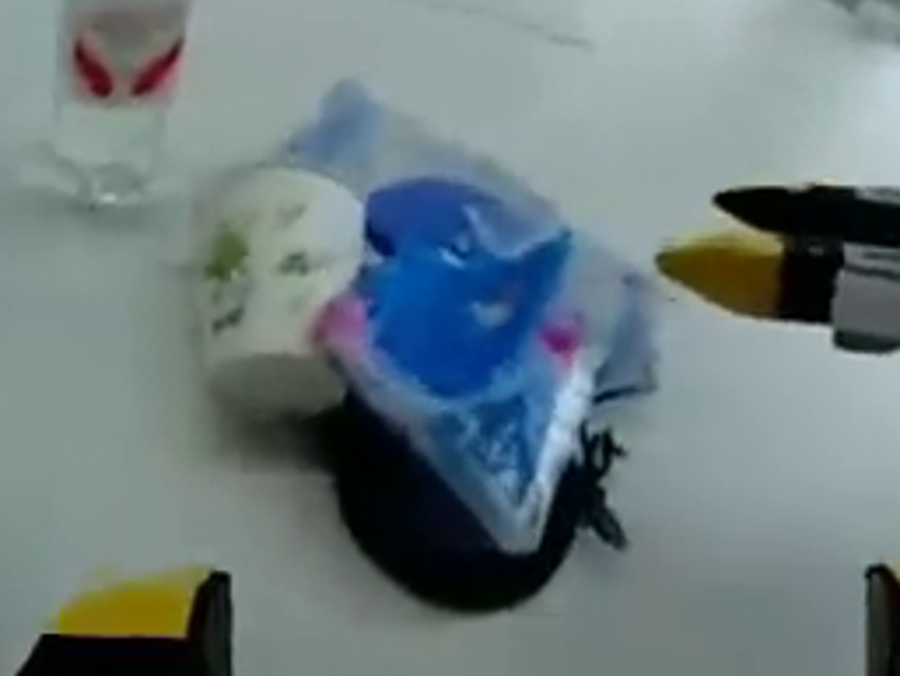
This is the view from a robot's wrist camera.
Prompt: The paper cup: how long? Report lengths in centimetres. Number only.
Response: 9.2

Prompt: If I'm looking through this camera, how far away is the paper cup? Report lengths in centimetres. Number only.
Response: 26.0

Prompt: If I'm looking through this camera, how far away is the blue crinkled packet? Report lengths in centimetres. Number only.
Response: 30.2

Prompt: What is the distance between the paper cup seen at (285, 232) and the blue crinkled packet seen at (495, 320), measured point to point? Report lengths in centimetres. Number only.
Response: 9.2

